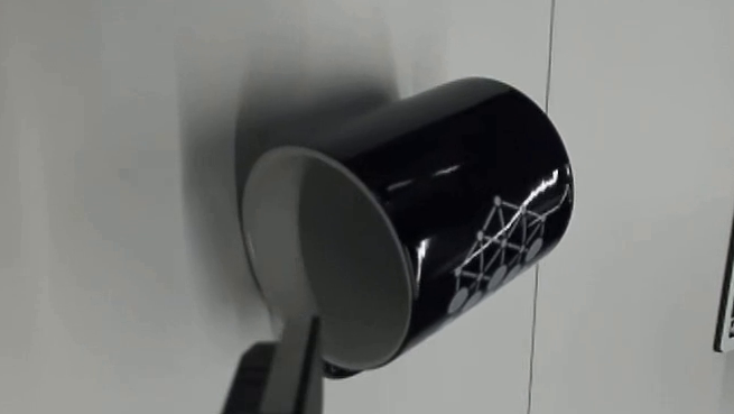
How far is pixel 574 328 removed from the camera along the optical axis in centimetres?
49.3

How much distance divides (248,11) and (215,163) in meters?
0.054

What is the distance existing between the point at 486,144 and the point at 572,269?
223mm

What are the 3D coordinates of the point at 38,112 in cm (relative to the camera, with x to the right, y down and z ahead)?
(-9.5, -2.7, 24.3)

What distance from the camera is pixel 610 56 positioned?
0.475 m

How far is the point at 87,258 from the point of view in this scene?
260mm

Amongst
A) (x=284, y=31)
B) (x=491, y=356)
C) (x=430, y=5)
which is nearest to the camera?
(x=284, y=31)

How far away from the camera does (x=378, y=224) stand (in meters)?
0.251

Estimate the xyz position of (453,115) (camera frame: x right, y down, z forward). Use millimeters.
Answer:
(30, -31, 283)

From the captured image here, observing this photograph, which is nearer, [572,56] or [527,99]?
[527,99]

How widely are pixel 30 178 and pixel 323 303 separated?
0.100m

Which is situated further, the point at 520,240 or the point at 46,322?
the point at 520,240

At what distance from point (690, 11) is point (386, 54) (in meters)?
0.295

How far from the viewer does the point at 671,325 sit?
60.3cm

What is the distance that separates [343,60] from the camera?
325 mm

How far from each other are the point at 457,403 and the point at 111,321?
204mm

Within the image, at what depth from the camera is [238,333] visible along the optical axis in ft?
1.002

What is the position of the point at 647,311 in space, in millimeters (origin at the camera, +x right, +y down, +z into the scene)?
(195, 73, 566)

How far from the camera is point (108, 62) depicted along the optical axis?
25.6 cm

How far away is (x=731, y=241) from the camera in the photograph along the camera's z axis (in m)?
0.666

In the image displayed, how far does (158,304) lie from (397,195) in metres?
0.093

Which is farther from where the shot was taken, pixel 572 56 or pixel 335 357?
pixel 572 56

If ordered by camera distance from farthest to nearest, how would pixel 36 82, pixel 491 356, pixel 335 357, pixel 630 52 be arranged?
pixel 630 52, pixel 491 356, pixel 335 357, pixel 36 82
